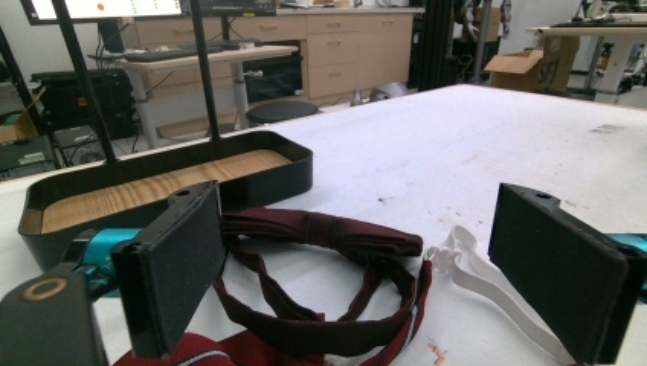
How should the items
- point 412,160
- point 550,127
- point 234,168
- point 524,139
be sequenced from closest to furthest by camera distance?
1. point 234,168
2. point 412,160
3. point 524,139
4. point 550,127

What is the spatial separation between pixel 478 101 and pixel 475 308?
47.9cm

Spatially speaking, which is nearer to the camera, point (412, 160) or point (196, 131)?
point (412, 160)

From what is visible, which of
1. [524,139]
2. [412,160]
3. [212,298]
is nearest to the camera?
[212,298]

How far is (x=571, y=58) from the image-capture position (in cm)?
207.2

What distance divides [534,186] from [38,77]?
9.065 ft

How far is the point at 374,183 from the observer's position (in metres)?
0.29

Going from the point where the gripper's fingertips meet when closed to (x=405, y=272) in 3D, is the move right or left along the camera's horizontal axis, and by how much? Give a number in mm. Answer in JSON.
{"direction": "right", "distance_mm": 34}

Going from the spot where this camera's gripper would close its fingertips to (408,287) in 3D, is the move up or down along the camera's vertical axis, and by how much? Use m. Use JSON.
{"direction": "down", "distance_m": 0.047}

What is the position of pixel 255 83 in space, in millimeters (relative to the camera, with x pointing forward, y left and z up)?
(2753, 567, 832)

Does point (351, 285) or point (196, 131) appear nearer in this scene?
point (351, 285)

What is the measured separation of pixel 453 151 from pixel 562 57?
2262mm

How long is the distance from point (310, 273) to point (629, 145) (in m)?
0.40

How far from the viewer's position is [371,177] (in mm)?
306

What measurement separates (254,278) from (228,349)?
0.05m

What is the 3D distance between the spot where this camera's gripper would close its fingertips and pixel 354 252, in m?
0.09

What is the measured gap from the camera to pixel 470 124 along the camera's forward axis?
445mm

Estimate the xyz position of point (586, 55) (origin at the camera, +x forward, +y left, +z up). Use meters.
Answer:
(3.441, -2.754, 1.336)

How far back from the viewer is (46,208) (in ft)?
0.82

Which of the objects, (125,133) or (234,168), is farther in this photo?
(125,133)

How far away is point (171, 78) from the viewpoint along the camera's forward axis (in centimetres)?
237.2

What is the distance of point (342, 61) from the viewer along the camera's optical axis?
303.2cm

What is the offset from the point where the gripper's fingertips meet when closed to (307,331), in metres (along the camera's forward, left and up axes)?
(0.018, 0.016, -0.052)

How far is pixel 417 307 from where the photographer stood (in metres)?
0.16

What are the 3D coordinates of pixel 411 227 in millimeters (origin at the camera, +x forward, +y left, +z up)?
(232, -61, -31)

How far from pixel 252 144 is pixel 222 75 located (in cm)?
206.3

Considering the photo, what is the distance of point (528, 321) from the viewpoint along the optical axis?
6.03 inches
